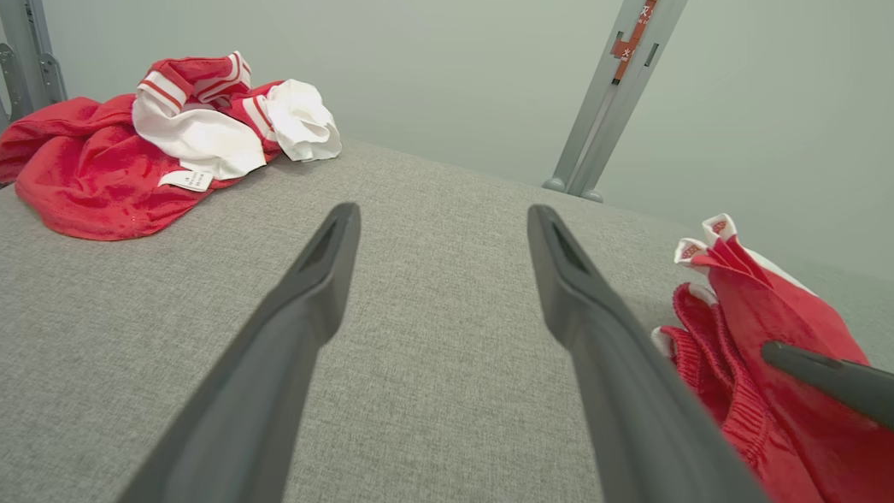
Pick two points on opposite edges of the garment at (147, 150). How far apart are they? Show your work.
Real size ≈ 23.9 cm
Opposite edges: (25, 200), (309, 85)
Apparent size = √((309 − 25)² + (200 − 85)²) = 306 px
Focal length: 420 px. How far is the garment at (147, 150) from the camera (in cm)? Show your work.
Depth = focal length × real size / apparent size = 420 × 23.9 / 306 = 32.8 cm
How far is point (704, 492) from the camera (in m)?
0.05
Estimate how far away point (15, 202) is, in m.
0.28
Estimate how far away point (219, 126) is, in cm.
34.1
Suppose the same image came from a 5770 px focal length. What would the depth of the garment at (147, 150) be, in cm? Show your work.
Depth = focal length × real size / apparent size = 5770 × 23.9 / 306 = 450.7 cm
